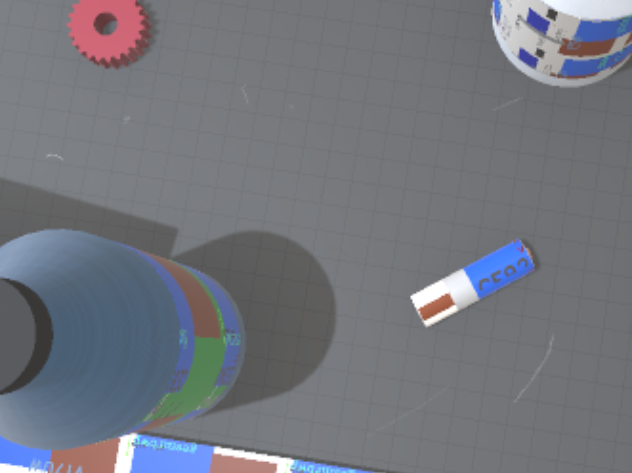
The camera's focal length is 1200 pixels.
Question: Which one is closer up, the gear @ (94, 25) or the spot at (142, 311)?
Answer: the spot at (142, 311)

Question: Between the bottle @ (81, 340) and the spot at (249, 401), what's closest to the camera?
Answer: the bottle @ (81, 340)

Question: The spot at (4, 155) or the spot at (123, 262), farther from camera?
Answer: the spot at (4, 155)

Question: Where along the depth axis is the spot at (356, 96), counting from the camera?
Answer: about 50.1 cm

